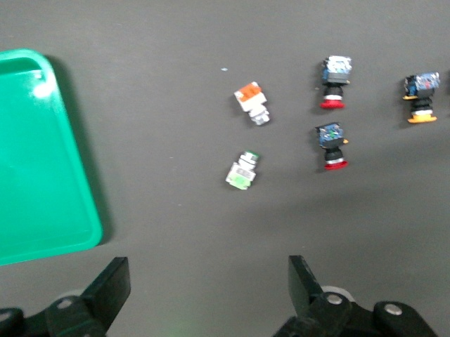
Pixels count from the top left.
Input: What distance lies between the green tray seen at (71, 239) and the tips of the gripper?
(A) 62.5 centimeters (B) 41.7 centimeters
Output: B
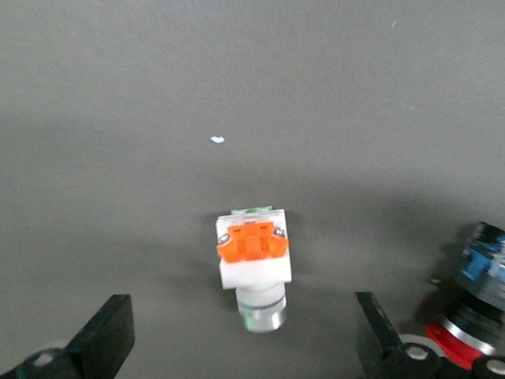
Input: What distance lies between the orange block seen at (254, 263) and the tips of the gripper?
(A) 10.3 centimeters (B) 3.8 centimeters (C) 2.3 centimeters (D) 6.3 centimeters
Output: B
